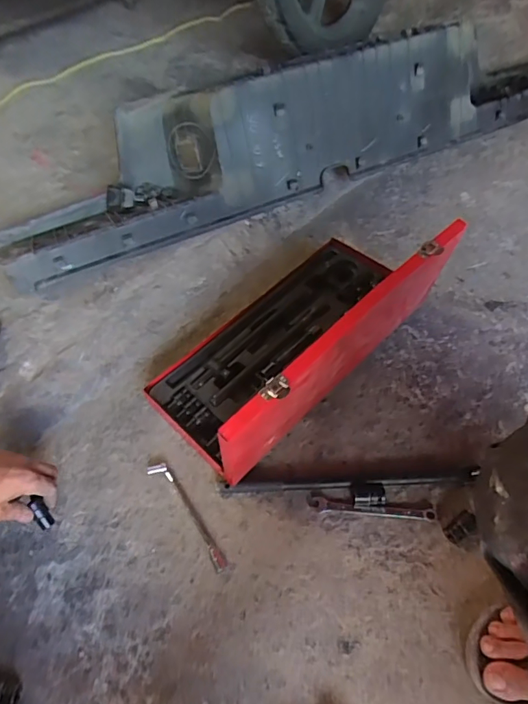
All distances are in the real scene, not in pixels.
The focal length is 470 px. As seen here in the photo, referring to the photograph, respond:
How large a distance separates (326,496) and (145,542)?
0.798 ft

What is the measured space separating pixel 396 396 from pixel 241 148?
0.50 m

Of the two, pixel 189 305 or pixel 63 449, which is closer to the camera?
pixel 63 449

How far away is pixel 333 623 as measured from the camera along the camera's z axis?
549mm

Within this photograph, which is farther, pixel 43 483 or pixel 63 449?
pixel 63 449

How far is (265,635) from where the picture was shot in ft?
1.79

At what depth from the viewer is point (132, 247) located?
32.21 inches

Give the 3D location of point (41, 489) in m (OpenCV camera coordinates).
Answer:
(-0.265, 0.165, 0.566)

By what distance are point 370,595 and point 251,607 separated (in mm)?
142

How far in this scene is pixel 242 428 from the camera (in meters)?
0.48

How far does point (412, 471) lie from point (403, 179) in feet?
2.27

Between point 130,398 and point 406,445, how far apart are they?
1.372 feet

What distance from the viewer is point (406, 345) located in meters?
0.77

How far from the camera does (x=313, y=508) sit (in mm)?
623

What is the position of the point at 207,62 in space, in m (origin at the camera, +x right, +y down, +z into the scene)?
(-0.145, -0.740, 1.212)

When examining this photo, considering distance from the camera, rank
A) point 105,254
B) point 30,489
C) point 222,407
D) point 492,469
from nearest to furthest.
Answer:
point 492,469 → point 30,489 → point 222,407 → point 105,254

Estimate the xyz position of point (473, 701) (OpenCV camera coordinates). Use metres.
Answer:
(0.220, 0.368, 0.498)

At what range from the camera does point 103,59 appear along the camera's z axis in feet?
3.82

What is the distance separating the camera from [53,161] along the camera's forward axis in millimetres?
983

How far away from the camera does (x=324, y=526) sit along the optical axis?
2.003 feet

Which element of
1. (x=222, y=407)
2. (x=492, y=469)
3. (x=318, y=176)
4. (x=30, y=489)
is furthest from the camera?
(x=318, y=176)

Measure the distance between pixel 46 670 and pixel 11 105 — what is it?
3.808 ft

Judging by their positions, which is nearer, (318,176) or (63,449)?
(63,449)
